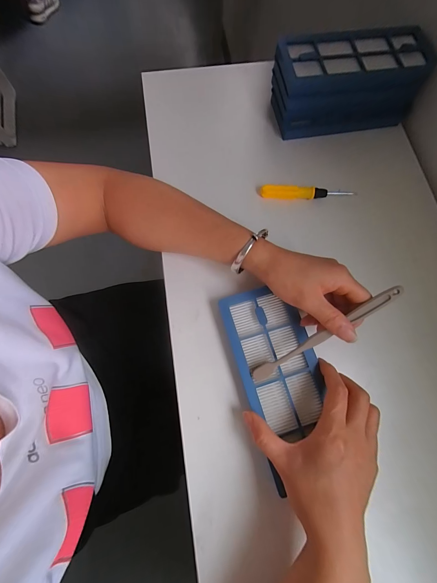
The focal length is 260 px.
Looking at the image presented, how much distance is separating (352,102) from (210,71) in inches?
9.68

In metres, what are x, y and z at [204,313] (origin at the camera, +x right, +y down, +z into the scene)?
(-0.018, 0.027, 0.323)

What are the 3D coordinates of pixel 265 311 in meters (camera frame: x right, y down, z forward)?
(0.056, 0.023, 0.308)

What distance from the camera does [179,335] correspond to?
1.035ft

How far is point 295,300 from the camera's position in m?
0.263

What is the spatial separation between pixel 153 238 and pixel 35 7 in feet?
6.299

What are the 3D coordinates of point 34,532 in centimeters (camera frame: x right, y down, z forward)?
(-13.5, 17.5, 19.3)

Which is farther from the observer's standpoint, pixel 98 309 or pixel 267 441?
pixel 98 309

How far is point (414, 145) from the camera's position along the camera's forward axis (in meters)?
0.415

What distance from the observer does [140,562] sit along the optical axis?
59.8 cm

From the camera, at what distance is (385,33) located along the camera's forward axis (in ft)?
1.155

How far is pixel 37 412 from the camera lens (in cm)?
24.1

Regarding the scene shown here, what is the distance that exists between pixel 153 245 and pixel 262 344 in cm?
17.9

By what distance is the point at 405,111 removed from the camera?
1.258 feet

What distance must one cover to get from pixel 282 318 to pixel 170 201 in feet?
0.620

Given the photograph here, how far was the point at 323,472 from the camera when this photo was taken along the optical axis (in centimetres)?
22.5

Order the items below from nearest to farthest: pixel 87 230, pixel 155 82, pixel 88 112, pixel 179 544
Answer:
1. pixel 87 230
2. pixel 155 82
3. pixel 179 544
4. pixel 88 112

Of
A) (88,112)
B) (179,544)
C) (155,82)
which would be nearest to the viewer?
(155,82)

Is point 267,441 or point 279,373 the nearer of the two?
point 267,441

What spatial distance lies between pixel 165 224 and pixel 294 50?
300mm

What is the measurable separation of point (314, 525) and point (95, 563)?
0.681m

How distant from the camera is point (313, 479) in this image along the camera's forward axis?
8.90 inches

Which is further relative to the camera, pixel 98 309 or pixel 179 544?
pixel 179 544
